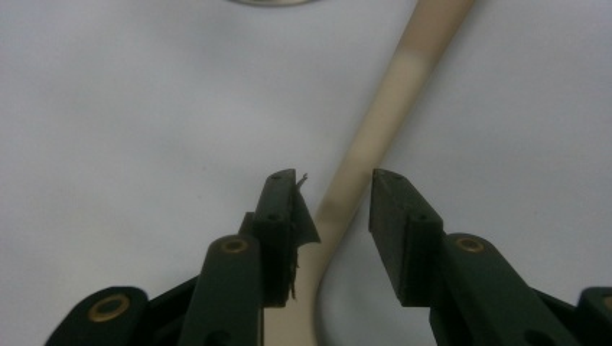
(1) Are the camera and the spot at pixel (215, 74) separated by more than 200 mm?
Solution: no
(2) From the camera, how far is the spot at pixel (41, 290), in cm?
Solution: 19.2 cm
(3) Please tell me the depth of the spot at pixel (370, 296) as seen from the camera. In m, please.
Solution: 0.137 m
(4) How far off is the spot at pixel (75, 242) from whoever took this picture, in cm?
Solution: 18.2 cm
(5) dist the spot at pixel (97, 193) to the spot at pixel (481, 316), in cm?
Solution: 19.1 cm
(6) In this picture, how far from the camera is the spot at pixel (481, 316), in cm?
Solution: 5.1 cm
